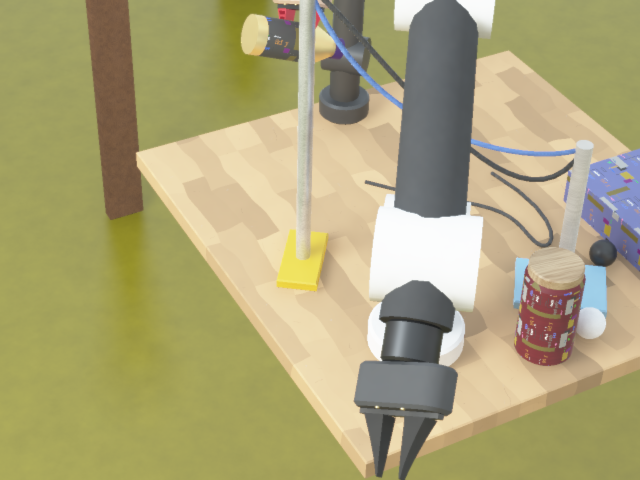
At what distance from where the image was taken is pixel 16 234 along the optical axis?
3272 mm

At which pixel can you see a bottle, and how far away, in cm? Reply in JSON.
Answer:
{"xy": [283, 39], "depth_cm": 182.7}

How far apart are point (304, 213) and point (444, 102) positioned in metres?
0.502

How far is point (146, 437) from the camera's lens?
9.086ft

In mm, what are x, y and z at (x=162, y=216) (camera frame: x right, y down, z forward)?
(-385, -57, 3339)

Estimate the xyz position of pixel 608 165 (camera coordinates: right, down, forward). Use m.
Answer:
(0.438, -0.113, 2.073)

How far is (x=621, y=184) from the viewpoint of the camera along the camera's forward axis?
2.036m

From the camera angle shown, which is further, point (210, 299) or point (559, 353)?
point (210, 299)

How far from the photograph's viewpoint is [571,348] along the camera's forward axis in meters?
1.808

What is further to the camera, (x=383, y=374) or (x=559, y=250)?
(x=559, y=250)

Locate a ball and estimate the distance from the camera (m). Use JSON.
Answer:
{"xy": [590, 323], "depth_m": 1.826}

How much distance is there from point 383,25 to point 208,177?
2.071m

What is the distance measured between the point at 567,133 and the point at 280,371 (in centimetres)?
95.9

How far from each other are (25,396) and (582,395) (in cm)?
117.0

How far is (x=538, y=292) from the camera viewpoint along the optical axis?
1734 millimetres

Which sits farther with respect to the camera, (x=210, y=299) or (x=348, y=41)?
(x=210, y=299)

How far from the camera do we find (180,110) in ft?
12.158

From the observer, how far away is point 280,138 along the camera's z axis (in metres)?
2.211

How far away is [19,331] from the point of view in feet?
9.864
